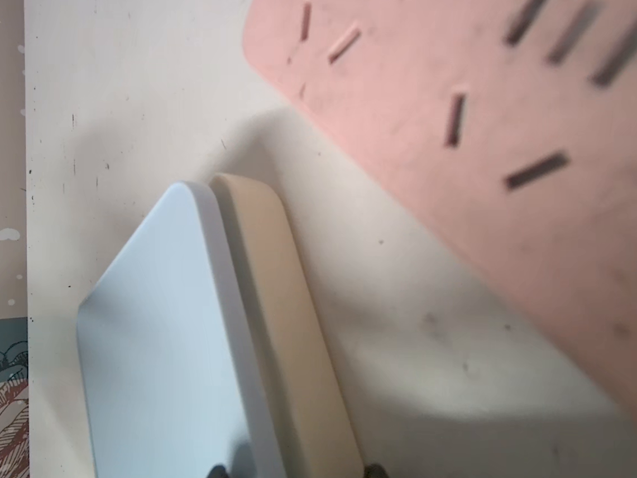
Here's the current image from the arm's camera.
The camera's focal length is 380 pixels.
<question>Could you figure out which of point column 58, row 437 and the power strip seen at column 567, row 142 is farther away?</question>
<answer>Point column 58, row 437.</answer>
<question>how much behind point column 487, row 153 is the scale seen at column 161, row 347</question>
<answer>3.6 cm.</answer>
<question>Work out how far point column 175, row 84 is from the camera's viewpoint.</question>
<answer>16.4 cm.</answer>
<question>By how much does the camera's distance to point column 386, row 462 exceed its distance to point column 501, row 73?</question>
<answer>2.6 cm.</answer>
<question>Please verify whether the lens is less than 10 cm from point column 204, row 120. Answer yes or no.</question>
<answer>No.</answer>
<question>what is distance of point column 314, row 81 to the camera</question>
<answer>10.1 cm.</answer>
